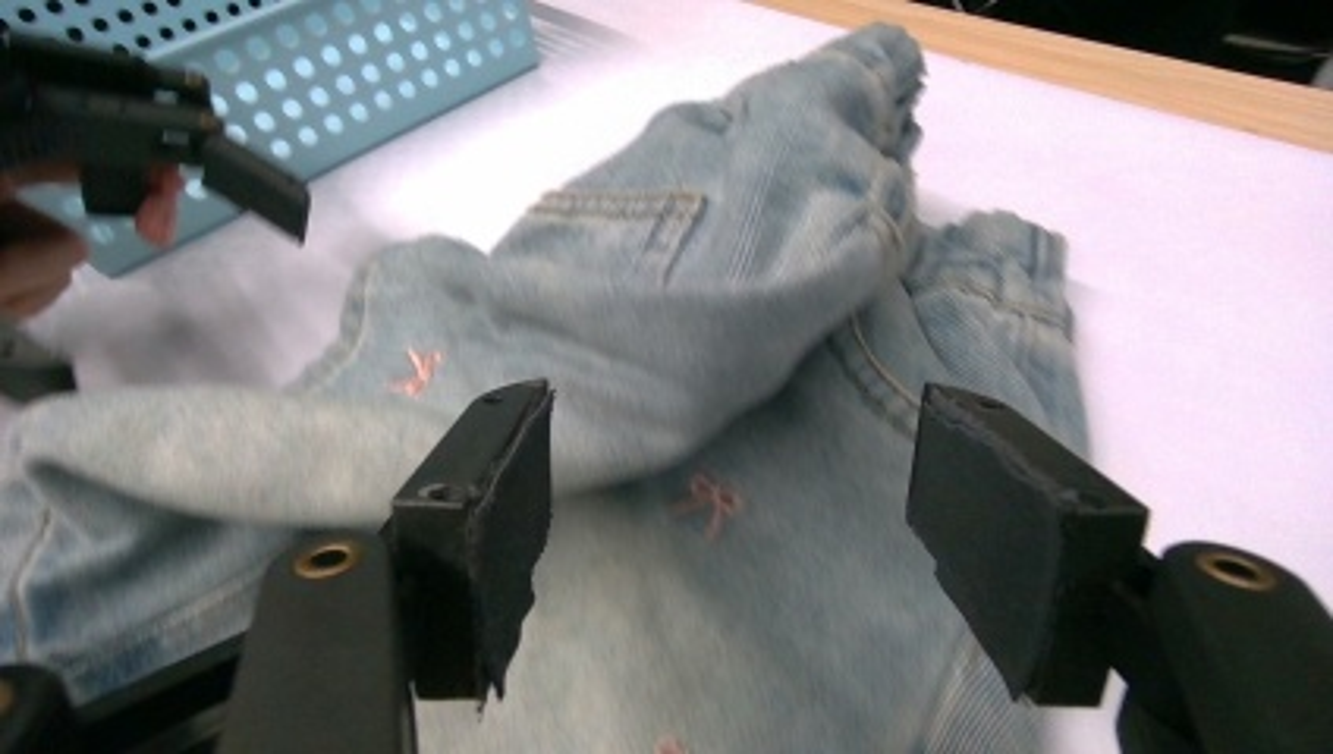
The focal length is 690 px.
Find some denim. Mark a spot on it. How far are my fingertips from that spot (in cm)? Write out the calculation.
Where the fingertips would meet: pixel (719, 416), depth ≈ 11.2 cm
Denim: pixel (734, 300), depth ≈ 17.0 cm
Ahead = object depth − fingertip depth = 17.0 − 11.2 = 5.8 cm
Right of the fingertips ≈ 0.8 cm
Down from the fingertips ≈ -2.6 cm
Distance = √(ahead² + right² + down²) = √(5.8² + 0.8² + (-2.6)²) = 6.4 cm
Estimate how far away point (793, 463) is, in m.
0.192
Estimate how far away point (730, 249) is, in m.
0.183
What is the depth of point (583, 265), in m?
0.189
